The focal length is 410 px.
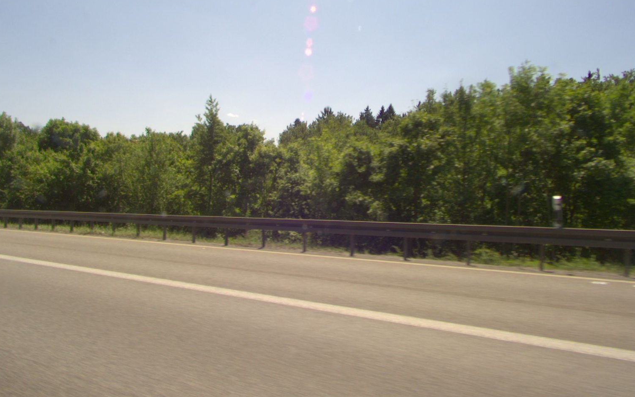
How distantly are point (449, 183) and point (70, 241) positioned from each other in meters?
12.5

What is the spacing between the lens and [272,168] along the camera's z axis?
2114cm

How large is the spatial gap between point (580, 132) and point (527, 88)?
3542mm

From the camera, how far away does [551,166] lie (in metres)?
15.0

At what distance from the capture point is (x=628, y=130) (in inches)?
705

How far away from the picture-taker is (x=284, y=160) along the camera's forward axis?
2217 centimetres

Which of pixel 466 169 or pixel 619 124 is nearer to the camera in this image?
pixel 466 169

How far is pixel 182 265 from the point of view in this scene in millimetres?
8234

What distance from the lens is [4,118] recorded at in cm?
3217

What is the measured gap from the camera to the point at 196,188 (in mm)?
27297

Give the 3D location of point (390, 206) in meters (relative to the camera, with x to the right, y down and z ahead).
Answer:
(2.87, 0.28, 16.65)

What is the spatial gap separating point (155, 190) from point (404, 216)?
1374 cm

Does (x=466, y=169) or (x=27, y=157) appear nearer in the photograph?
(x=466, y=169)

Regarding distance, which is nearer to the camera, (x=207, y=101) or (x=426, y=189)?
(x=426, y=189)

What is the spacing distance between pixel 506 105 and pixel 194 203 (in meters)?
19.7

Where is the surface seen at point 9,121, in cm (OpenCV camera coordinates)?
(-2552, -616, 3243)

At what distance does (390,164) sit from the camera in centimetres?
1336

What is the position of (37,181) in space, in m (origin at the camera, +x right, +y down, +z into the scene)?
(-19.50, -1.15, 27.51)

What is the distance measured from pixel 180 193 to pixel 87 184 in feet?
24.1

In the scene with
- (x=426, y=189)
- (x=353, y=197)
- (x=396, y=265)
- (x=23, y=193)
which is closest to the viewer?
(x=396, y=265)

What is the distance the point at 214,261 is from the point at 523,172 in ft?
35.5

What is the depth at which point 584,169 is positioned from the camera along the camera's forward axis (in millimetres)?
15405

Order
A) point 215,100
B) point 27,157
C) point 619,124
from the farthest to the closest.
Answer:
point 27,157
point 215,100
point 619,124
